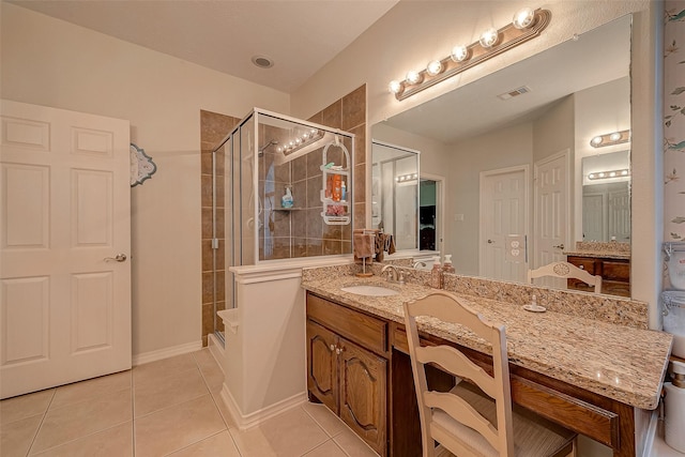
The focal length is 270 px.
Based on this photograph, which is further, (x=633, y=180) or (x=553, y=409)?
(x=633, y=180)

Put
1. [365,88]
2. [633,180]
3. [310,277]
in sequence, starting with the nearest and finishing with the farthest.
[633,180]
[310,277]
[365,88]

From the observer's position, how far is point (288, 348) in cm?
185

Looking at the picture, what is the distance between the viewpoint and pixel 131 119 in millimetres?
2449

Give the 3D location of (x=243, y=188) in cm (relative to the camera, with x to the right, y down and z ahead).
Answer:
(-77, -31, 214)

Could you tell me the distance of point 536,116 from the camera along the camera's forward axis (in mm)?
1326

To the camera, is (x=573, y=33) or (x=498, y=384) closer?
(x=498, y=384)

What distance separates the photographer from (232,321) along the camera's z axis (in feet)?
6.09

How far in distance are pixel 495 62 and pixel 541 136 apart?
1.56 feet

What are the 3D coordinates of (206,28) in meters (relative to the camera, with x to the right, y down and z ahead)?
(-1.11, -1.62, 2.23)

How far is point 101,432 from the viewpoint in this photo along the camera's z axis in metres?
1.61

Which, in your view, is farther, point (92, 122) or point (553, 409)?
point (92, 122)

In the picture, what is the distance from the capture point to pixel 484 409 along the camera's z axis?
1.06m

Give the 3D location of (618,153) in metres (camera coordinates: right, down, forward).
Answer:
(1.10, -0.30, 1.10)

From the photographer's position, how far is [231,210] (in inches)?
93.7

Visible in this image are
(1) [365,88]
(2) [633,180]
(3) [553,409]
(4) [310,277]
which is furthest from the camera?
(1) [365,88]

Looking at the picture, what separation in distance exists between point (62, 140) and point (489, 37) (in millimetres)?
2975

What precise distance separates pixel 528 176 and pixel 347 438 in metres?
1.73

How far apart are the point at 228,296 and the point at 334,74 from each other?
2.29m

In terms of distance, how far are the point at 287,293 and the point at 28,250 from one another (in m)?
1.95

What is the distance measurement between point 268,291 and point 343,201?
1003 mm

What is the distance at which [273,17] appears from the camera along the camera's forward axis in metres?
2.10

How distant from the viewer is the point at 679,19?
1.02 metres
